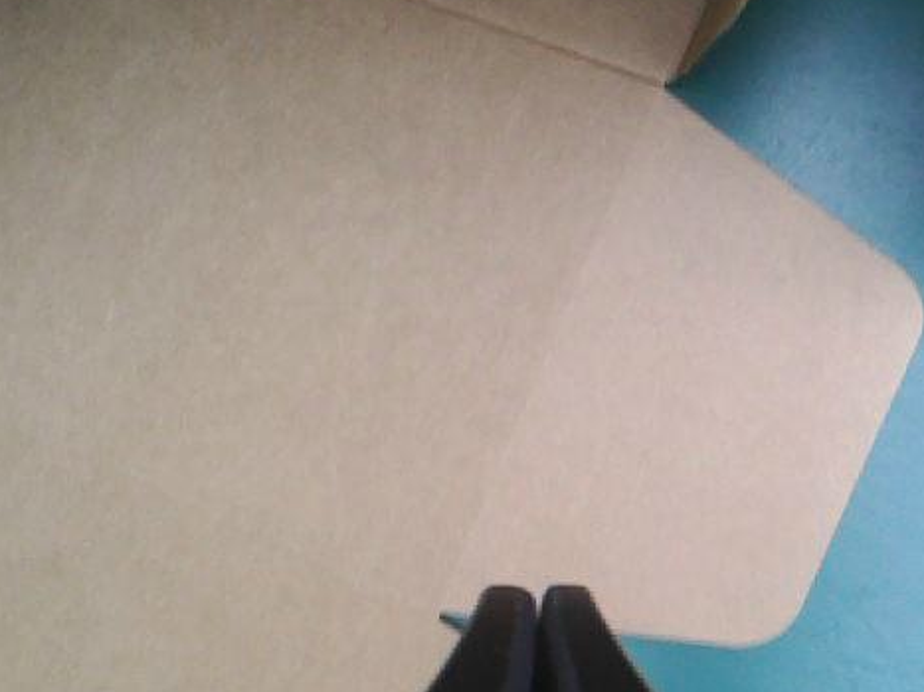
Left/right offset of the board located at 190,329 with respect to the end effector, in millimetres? 111 millimetres to the left
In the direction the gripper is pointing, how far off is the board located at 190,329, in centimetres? 20.5 centimetres
